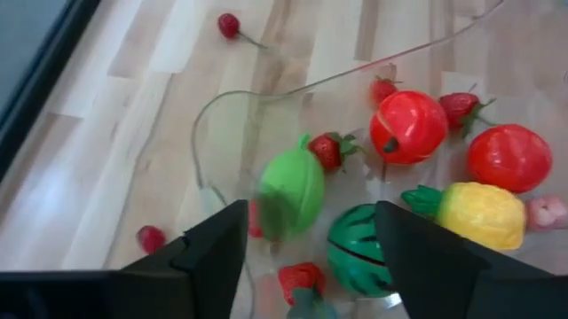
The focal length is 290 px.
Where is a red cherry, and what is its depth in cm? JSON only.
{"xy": [151, 236], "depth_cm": 23.7}
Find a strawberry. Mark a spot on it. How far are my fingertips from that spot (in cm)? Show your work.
Where the fingertips would meet: pixel (313, 212), depth ~ 11.0 cm
Strawberry: pixel (303, 275), depth ~ 20.7 cm
Ahead = object depth - fingertip depth = 20.7 - 11.0 = 9.7 cm
Right of the fingertips ~ 0.2 cm
Down from the fingertips ~ 6.2 cm
Distance = sqrt(ahead**2 + right**2 + down**2) = sqrt(9.7**2 + 0.2**2 + 6.2**2) = 11.5 cm
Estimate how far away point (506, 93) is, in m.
0.275
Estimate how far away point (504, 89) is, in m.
0.277
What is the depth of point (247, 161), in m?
0.269
